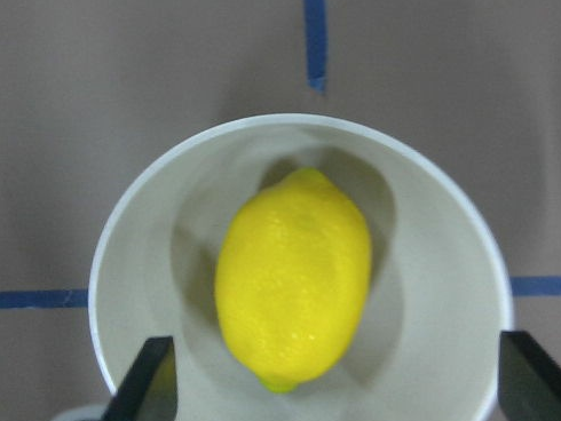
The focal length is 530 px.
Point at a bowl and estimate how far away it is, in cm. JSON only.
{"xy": [418, 366], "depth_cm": 22.5}
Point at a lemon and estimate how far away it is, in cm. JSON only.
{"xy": [293, 271], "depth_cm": 19.7}
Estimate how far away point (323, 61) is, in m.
0.241
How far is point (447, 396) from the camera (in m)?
0.202
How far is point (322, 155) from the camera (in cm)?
23.6
